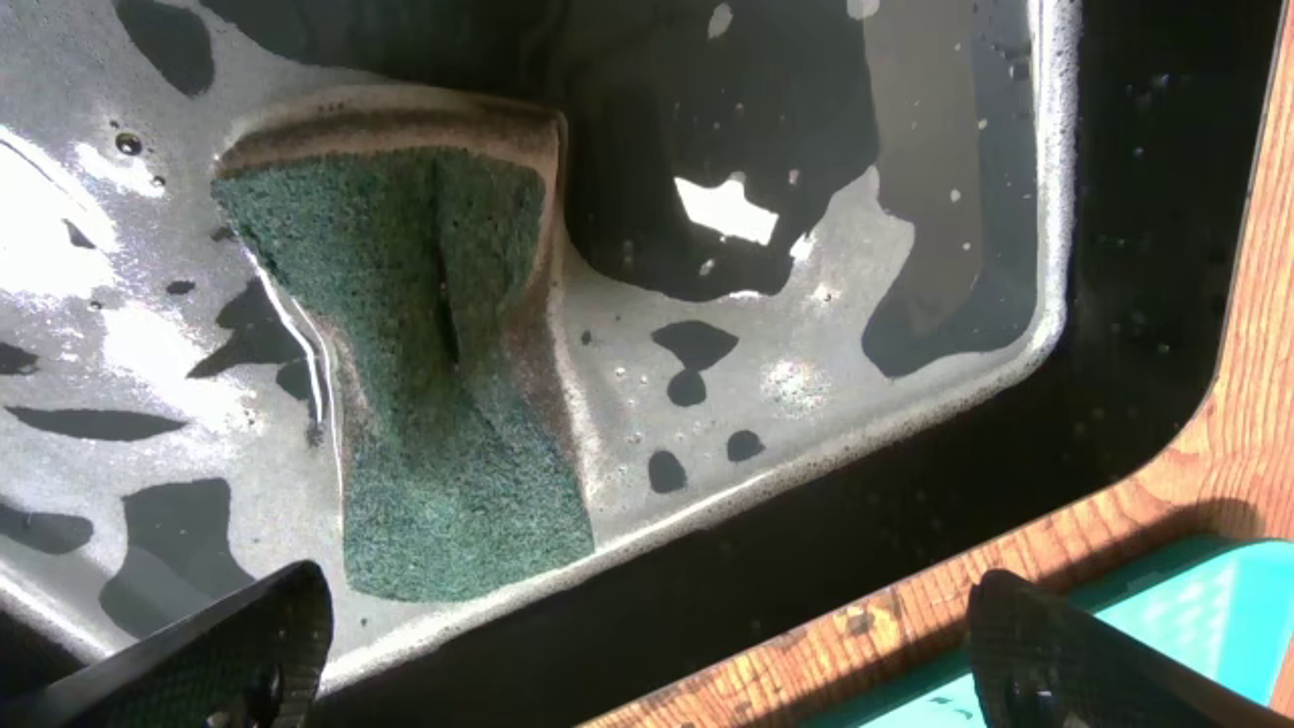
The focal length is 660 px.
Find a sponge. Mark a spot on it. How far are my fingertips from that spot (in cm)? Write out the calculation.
Where the fingertips would meet: pixel (642, 598), depth ≈ 9.5 cm
Sponge: pixel (385, 189), depth ≈ 9.2 cm
Ahead = object depth − fingertip depth = 9.2 − 9.5 = -0.3 cm
Right of the fingertips ≈ -3.6 cm
Down from the fingertips ≈ -5.8 cm
Distance = √(ahead² + right² + down²) = √((-0.3)² + (-3.6)² + (-5.8)²) = 6.8 cm
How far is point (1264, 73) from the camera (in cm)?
10.8
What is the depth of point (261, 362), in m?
0.130
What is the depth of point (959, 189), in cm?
14.6
